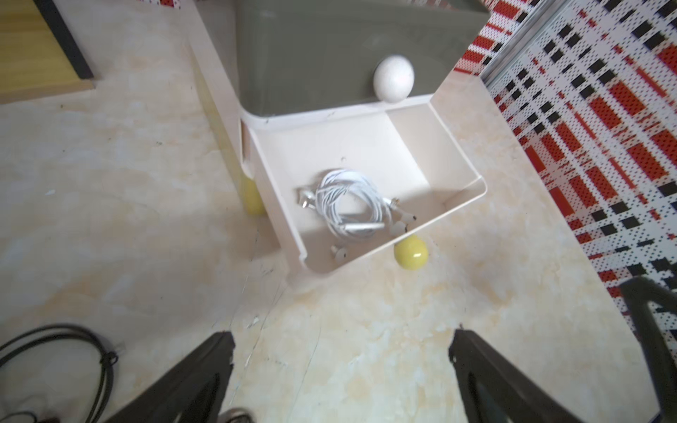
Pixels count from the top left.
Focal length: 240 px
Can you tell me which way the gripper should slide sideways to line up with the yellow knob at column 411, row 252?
right
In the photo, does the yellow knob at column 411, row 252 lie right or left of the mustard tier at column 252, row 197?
right
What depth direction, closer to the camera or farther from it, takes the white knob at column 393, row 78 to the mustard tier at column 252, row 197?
farther
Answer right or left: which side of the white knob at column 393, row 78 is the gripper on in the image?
left
